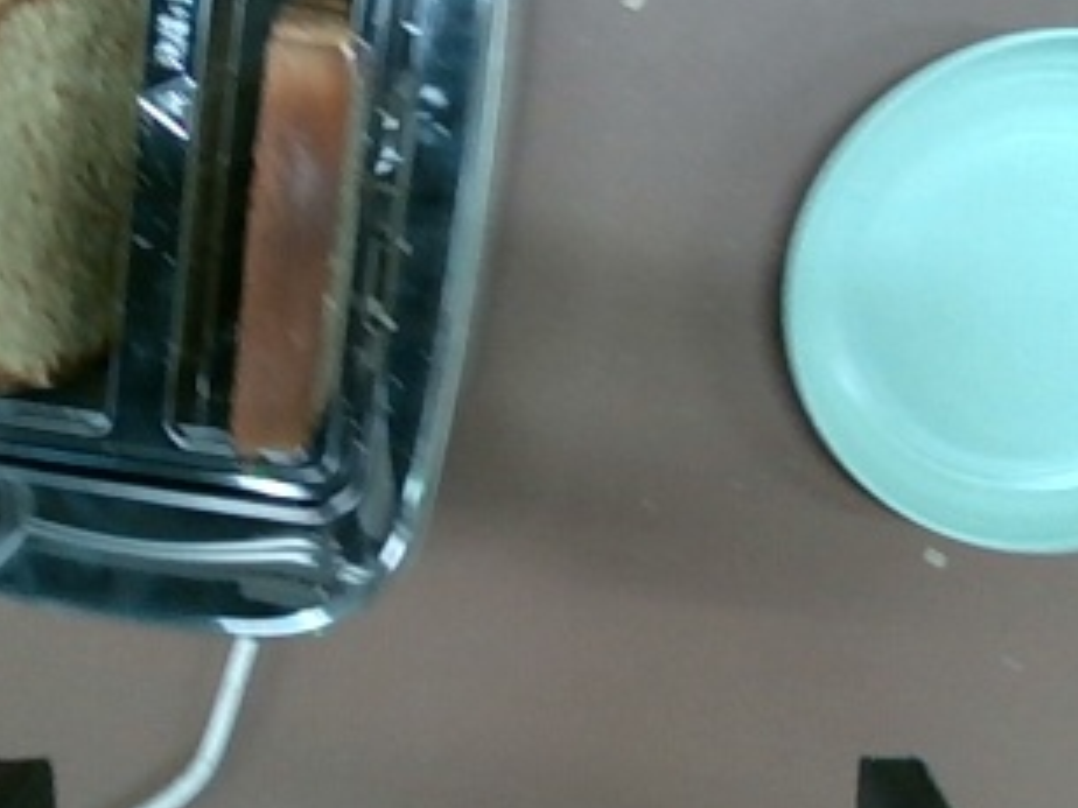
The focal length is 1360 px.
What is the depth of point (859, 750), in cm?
56.8
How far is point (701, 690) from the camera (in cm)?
56.3
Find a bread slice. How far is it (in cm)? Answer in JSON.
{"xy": [12, 82], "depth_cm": 30.5}
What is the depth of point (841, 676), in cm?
56.1
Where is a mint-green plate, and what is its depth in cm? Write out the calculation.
Position in the image: (1062, 274)
Edge pixels: (1058, 33), (1058, 550)
Apparent span = 550 - 33 = 517 px
True span ≈ 19.9 cm
Distance from the camera = focal length × true span / apparent span = 1360 × 19.9 / 517 = 52.3 cm
